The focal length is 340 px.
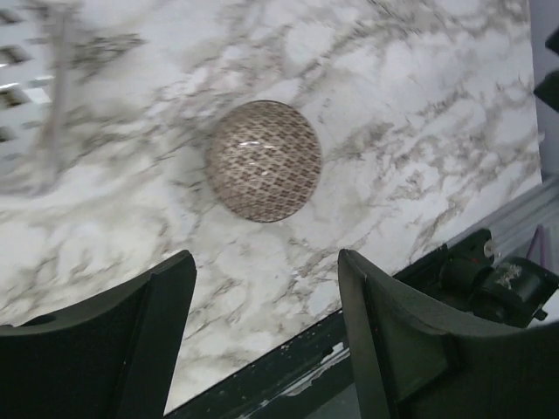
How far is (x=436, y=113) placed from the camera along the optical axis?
1.570ft

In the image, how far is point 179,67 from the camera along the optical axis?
0.33 meters

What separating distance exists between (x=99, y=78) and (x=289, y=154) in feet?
0.61

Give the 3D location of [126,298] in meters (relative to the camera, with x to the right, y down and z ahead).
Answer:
(-0.041, 0.022, 0.090)

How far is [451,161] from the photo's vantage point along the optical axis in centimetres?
50.8

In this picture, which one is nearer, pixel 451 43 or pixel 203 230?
pixel 203 230

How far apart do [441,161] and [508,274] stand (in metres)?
0.18

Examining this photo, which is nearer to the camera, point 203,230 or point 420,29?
point 203,230

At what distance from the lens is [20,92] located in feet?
0.61

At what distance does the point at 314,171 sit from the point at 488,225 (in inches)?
15.30

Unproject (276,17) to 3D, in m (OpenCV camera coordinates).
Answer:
(-0.007, -0.210, 0.362)

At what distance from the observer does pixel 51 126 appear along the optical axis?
29.9 centimetres

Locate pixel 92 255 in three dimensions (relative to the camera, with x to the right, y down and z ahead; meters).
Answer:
(-0.186, 0.040, 0.332)

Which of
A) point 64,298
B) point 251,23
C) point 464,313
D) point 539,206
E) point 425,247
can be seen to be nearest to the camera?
point 464,313

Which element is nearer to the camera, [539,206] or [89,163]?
[89,163]

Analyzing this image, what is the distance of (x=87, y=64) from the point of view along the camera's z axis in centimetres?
30.2

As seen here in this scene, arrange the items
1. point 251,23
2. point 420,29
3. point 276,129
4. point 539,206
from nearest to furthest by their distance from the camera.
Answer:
point 276,129, point 251,23, point 420,29, point 539,206

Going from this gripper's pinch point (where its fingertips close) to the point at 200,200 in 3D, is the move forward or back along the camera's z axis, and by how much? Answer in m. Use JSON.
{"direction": "forward", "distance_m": 0.217}

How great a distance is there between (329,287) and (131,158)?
0.29m

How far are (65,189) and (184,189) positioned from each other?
108 mm

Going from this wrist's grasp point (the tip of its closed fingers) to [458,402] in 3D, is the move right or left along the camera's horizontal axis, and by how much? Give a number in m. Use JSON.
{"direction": "right", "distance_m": 0.036}

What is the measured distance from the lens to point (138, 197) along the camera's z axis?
0.34m

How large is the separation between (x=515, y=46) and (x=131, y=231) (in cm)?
60.4

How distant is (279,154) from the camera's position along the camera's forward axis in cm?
30.8

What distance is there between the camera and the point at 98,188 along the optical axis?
323mm

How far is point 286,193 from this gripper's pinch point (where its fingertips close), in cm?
17.9

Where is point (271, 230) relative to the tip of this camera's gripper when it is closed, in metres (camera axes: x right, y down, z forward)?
(-0.006, 0.000, 0.257)
